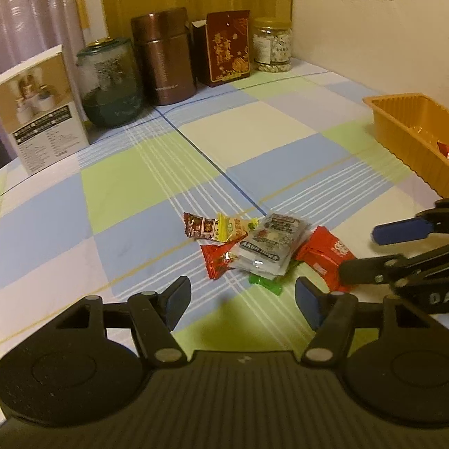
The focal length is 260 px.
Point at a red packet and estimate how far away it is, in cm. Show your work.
Pixel: (324, 251)
Opposite edges: (319, 273), (345, 245)
Span in pixels = sqrt((345 - 319)^2 + (273 - 245)^2) = 38 px
Real span: about 3.5 cm
Depth = focal length * real span / span in pixels = 260 * 3.5 / 38 = 23.9 cm
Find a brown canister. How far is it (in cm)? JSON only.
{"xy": [161, 35], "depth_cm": 36.9}
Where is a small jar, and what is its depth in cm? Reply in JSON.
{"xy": [272, 35], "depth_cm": 50.3}
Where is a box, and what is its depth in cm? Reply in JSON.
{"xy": [220, 38], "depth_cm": 43.9}
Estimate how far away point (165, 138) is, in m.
0.391
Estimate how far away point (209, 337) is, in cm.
19.7
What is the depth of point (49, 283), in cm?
22.0
